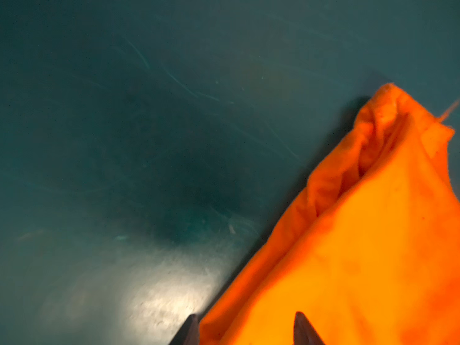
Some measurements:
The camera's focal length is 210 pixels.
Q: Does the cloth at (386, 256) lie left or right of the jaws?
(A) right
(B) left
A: A
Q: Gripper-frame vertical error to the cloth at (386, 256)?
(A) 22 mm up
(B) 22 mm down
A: B
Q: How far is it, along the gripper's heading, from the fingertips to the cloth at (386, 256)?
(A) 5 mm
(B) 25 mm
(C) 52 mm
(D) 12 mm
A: C
